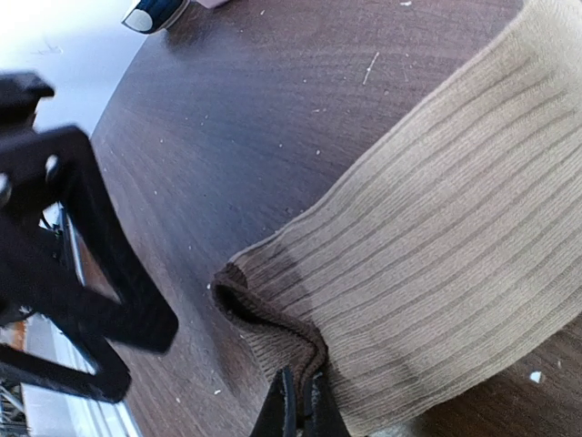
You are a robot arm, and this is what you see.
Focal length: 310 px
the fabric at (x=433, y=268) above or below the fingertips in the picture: above
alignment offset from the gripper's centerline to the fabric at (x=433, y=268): right: 0.038 m / up: 0.041 m
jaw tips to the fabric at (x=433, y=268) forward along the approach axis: 0.006 m
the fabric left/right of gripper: right
